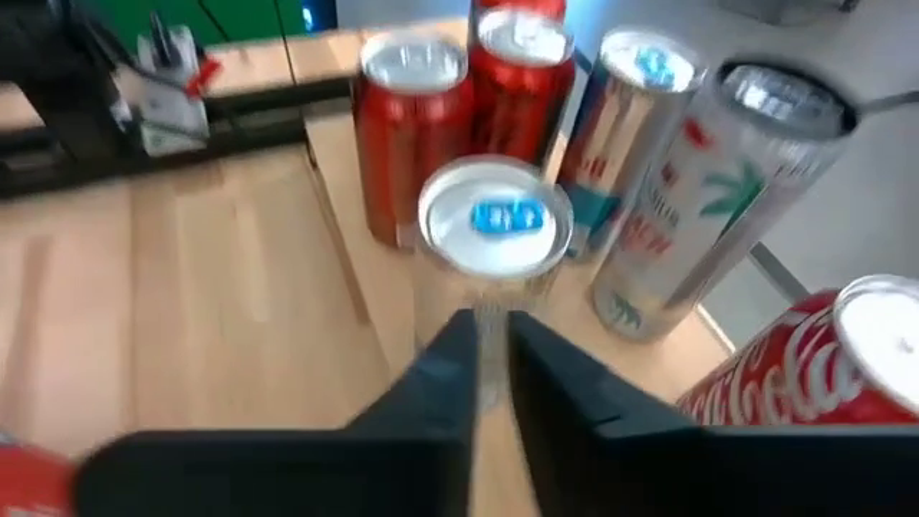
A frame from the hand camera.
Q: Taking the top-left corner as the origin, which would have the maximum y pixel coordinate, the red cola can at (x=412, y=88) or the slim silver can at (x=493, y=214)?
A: the slim silver can
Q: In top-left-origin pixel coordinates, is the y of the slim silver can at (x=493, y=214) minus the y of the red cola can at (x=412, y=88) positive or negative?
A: positive
